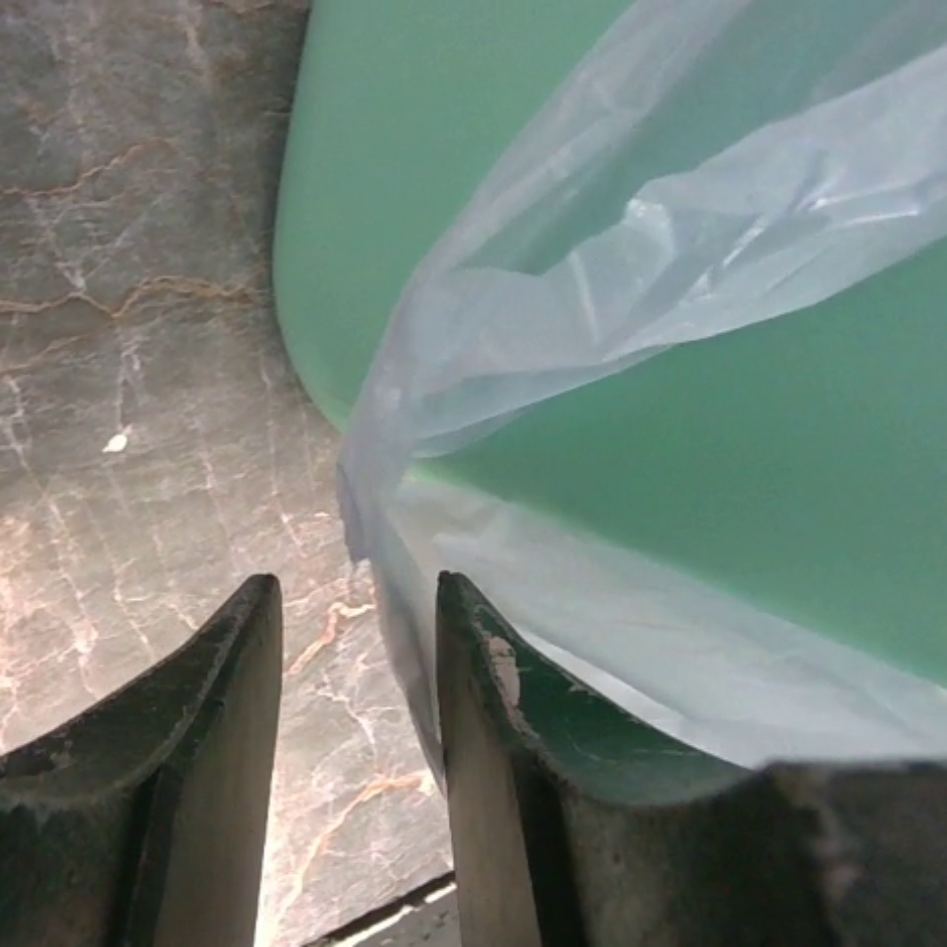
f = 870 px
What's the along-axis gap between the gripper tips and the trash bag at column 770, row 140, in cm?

2.1 cm.

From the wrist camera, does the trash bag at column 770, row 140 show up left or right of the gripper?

Right.

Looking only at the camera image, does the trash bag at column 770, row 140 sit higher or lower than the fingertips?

Higher.

